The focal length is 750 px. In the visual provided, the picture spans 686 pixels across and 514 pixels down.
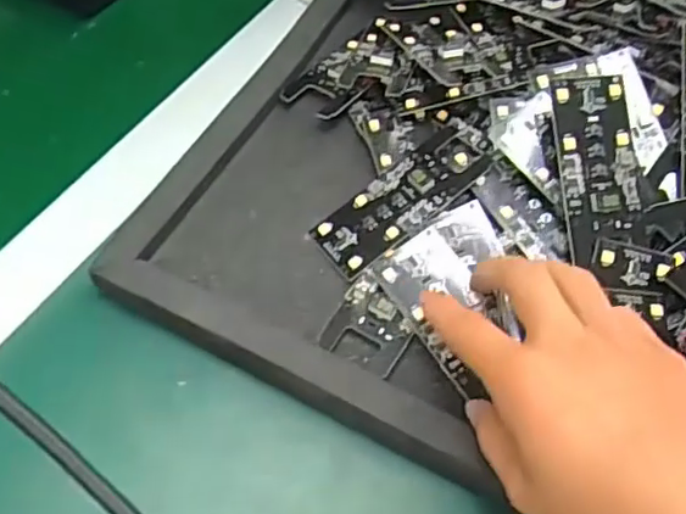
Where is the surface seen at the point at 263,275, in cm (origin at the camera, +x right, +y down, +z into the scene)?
(-4.2, 1.0, 39.3)

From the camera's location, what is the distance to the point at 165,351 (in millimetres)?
380

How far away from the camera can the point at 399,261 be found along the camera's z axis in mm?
388

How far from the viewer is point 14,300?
15.19 inches

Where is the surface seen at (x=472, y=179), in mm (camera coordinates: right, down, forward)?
(70, -42, 402)

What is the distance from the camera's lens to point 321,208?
0.417m

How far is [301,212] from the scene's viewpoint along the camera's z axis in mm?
416

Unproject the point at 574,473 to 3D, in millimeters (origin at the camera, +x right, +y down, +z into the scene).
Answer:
(84, 79, 269)

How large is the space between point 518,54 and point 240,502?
0.968ft

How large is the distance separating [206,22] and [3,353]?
265mm

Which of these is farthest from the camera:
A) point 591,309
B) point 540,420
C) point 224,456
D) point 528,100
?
point 528,100

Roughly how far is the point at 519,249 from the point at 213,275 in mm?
159

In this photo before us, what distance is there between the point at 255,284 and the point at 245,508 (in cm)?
11.2

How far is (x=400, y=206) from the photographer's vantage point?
40.3 cm

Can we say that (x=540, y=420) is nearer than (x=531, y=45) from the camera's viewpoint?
Yes

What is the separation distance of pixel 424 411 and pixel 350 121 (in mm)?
189

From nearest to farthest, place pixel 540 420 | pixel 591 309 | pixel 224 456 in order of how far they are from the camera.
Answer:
pixel 540 420 → pixel 591 309 → pixel 224 456

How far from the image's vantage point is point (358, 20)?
498 millimetres

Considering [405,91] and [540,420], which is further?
[405,91]

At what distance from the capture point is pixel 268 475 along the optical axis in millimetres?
350

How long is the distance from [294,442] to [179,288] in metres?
0.097

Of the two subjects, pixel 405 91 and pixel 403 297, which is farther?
pixel 405 91

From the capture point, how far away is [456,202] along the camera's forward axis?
399 mm
